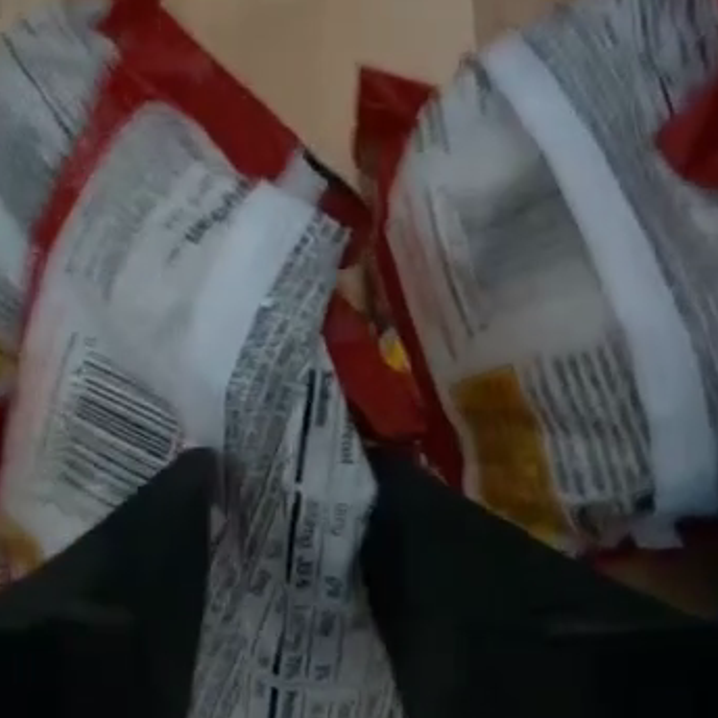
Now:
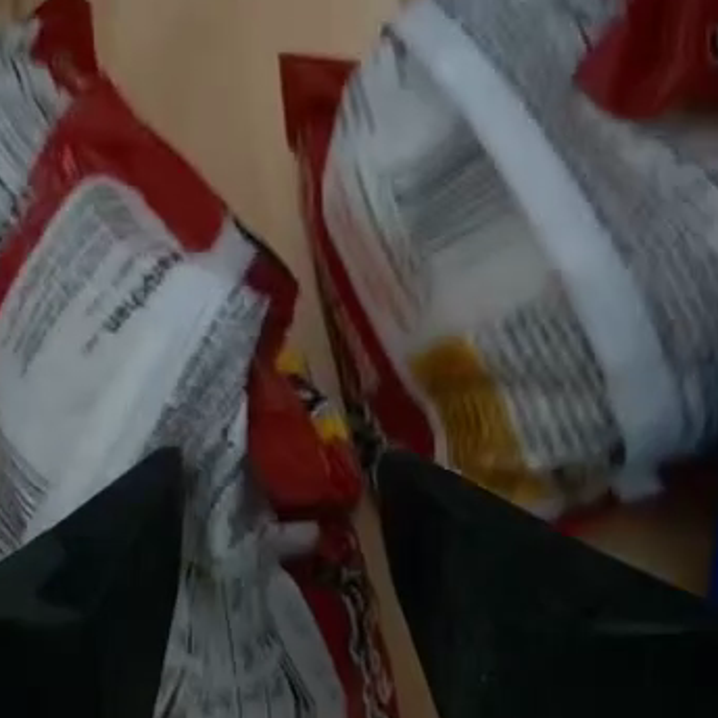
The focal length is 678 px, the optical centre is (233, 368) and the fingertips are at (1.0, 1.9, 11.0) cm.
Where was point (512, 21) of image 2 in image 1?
[599, 71]
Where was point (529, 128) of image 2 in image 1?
[606, 178]
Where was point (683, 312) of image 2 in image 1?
out of view
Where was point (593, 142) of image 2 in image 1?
[666, 202]
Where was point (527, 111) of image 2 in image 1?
[605, 161]
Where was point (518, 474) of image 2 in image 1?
[542, 510]
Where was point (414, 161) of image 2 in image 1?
[486, 191]
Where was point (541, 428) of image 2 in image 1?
[574, 468]
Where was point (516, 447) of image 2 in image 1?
[546, 483]
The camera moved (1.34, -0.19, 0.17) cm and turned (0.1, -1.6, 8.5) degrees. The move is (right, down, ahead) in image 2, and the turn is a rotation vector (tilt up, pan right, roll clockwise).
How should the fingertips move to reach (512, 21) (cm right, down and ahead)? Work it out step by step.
Same point in image 1: (599, 71)
Lens distortion: small
Corrected for the turn = (599, 71) rotated by (-0.1, 1.6, -8.5) degrees = (575, 15)
Disparity in x = 575 − 512 = 63 px
Pixels from centre = 575 − 233 = 342 px
Depth = (focal length × move right − pixels from centre × move ahead) / disparity = (678 × 1.34 − 342 × 0.17) / 63 = (908.52 − 58.14) / 63 = 850.38 / 63 = 13.5 cm
Right of the camera = (x − centre x) × depth / focal length = (512 − 233) × 13.5 / 678 = 5.6 cm
Down from the camera = (y − centre y) × depth / focal length = (21 − 368) × 13.5 / 678 = -6.9 cm
From the fingertips = (right, down, depth) − fingertips = (5.6, -6.9, 13.5) − (1.0, 1.9, 11.0) = (4.6, -8.8, 2.5) cm
Would the fingertips close on that exact spot? no
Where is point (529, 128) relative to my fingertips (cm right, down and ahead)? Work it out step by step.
Same point in image 1: (606, 178)
Lens distortion: small
Corrected for the turn = (606, 178) rotated by (-0.1, 1.6, -8.5) degrees = (598, 121)
Disparity in x = 598 − 529 = 69 px
Pixels from centre = 598 − 233 = 365 px
Depth = (focal length × move right − pixels from centre × move ahead) / disparity = (678 × 1.34 − 365 × 0.17) / 69 = (908.52 − 62.05) / 69 = 846.47 / 69 = 12.3 cm
Right of the camera = (x − centre x) × depth / focal length = (529 − 233) × 12.3 / 678 = 5.4 cm
Down from the camera = (y − centre y) × depth / focal length = (128 − 368) × 12.3 / 678 = -4.4 cm
From the fingertips = (right, down, depth) − fingertips = (5.4, -4.4, 12.3) − (1.0, 1.9, 11.0) = (4.4, -6.3, 1.3) cm
Would the fingertips close on that exact spot? no
